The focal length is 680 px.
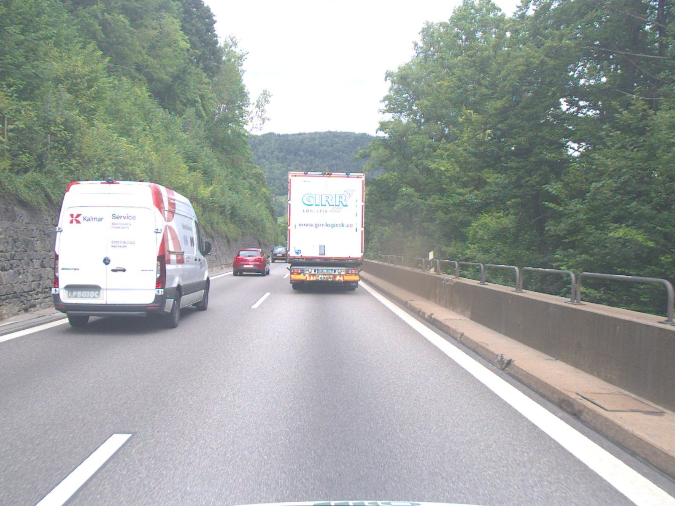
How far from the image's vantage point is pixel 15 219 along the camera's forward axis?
14774mm

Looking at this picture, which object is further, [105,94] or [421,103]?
[421,103]

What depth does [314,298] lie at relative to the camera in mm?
20760

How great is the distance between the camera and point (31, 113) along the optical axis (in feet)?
59.4

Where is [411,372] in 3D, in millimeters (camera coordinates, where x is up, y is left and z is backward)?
(-1433, -929, -8539)

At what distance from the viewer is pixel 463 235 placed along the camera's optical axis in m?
44.3

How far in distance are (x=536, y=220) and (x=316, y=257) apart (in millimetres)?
10624

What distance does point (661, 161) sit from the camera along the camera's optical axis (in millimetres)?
16776

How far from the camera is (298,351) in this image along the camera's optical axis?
10142 mm

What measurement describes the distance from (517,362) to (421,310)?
796 cm

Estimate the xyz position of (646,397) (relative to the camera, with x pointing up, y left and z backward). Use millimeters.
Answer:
(-1328, -2977, -6599)

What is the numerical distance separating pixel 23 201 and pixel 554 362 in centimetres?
1223

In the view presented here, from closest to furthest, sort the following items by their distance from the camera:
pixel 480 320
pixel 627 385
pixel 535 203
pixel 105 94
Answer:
1. pixel 627 385
2. pixel 480 320
3. pixel 535 203
4. pixel 105 94

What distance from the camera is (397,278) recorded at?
86.7ft

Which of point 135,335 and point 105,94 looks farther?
point 105,94

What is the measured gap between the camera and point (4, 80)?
698 inches

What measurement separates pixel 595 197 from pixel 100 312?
15.3 metres

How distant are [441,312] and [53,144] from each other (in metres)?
11.3

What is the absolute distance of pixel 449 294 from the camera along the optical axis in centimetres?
1654

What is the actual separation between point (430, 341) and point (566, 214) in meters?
14.5

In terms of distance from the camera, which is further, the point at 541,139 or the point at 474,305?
the point at 541,139

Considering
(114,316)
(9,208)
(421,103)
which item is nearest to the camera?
(114,316)

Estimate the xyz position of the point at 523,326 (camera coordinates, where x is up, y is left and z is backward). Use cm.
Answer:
(-109, -290, -1066)
